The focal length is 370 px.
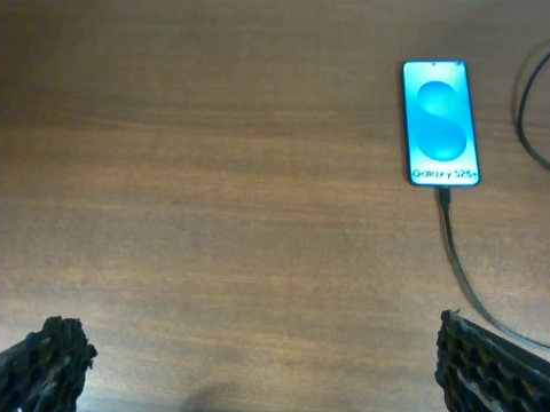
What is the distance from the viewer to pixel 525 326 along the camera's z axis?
0.373 meters

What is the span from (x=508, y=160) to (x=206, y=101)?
0.354 m

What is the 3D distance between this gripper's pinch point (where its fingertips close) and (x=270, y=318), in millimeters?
297

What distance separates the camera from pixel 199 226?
1.341 ft

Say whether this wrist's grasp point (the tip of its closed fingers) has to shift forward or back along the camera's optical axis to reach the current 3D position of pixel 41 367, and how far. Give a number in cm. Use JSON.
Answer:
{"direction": "back", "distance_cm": 2.0}

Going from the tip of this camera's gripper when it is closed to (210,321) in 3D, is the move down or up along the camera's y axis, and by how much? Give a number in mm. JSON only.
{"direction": "down", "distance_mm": 85}

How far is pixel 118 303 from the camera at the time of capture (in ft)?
1.271

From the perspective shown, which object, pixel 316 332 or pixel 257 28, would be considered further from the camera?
pixel 257 28

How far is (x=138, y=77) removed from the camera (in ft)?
1.520

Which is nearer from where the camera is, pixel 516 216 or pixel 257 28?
pixel 516 216

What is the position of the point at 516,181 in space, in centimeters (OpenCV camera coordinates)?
(26.6, -2.7, 41.4)

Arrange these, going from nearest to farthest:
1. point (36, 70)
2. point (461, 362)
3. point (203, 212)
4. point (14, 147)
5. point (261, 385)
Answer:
1. point (461, 362)
2. point (261, 385)
3. point (203, 212)
4. point (14, 147)
5. point (36, 70)

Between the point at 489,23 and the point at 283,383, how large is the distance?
0.495 m

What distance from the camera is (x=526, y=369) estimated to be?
67mm

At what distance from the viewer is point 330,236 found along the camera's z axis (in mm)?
402

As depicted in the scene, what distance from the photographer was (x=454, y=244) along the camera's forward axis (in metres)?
0.397

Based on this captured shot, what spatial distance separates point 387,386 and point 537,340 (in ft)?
0.511

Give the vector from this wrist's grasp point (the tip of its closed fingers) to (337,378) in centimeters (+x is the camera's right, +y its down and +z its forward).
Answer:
(6.4, 13.5, 26.9)

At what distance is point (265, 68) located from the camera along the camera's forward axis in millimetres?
462

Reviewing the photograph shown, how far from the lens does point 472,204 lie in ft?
1.340

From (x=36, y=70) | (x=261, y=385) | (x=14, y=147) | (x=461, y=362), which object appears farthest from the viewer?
(x=36, y=70)

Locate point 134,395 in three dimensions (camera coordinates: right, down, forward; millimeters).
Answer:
(-139, 188, 363)

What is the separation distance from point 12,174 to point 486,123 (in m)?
0.560

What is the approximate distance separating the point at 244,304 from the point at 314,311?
72mm

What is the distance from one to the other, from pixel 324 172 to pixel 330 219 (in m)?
0.055

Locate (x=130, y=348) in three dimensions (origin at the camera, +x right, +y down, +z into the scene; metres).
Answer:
(-0.148, 0.146, 0.375)
